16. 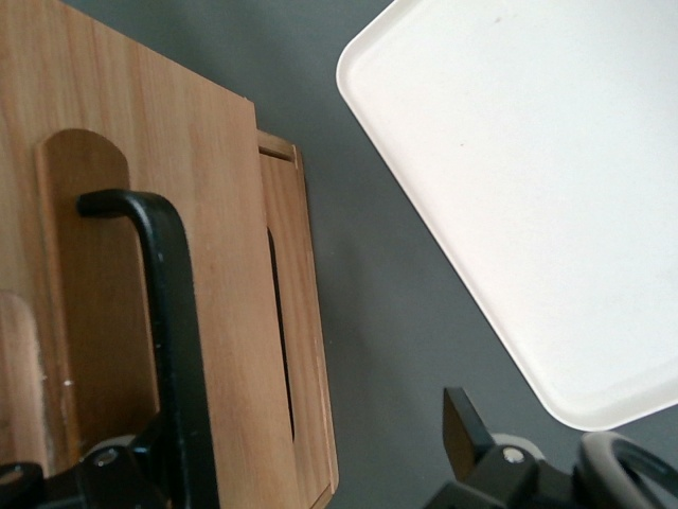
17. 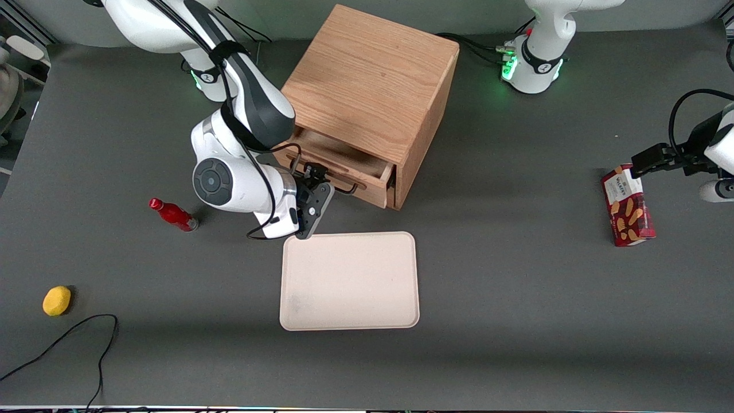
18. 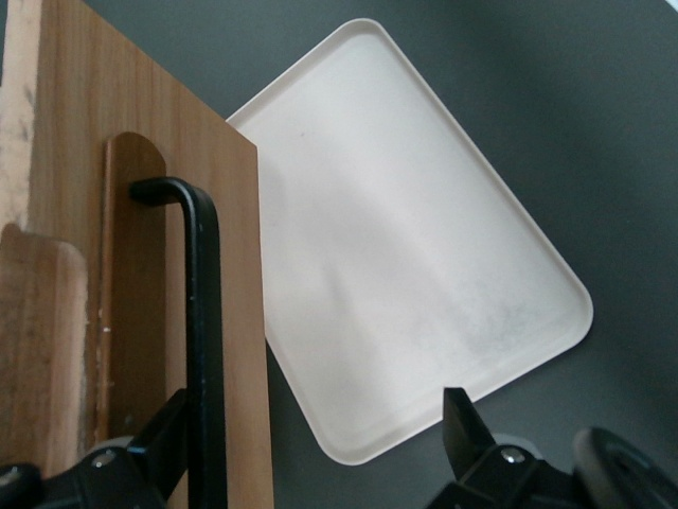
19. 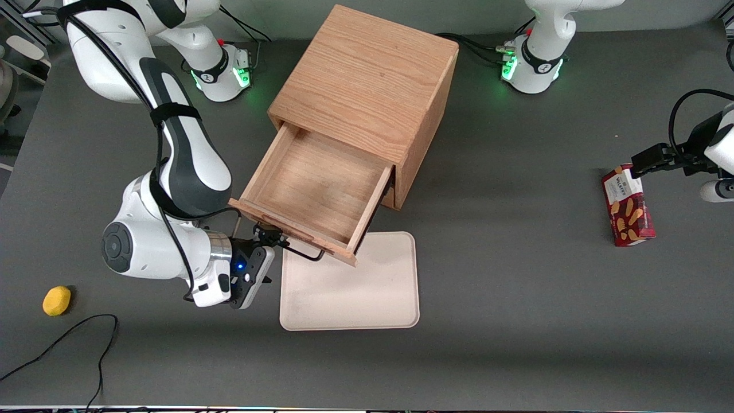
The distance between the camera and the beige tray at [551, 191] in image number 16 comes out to 0.323 m.
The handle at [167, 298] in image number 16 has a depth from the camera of 0.119 m.
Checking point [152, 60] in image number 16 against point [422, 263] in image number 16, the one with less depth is point [152, 60] in image number 16.
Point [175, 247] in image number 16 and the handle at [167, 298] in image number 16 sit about 0.017 m from each other.
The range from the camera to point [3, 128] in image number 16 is 0.128 m.
